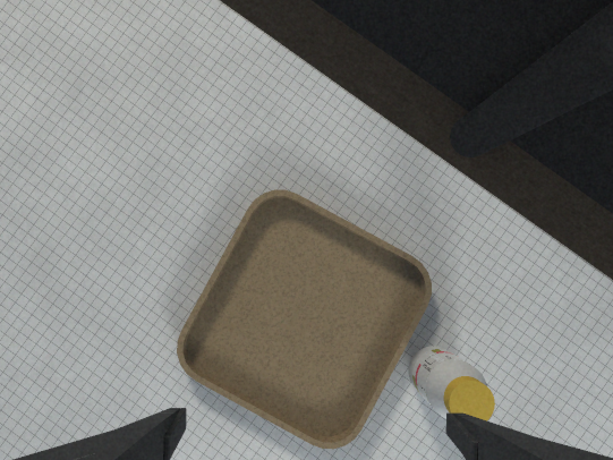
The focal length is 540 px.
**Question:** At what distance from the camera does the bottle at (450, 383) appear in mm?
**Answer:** 372

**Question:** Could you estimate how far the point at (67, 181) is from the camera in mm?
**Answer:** 452

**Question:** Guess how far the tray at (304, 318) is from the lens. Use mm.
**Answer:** 451

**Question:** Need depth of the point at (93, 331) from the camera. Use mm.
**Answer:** 449

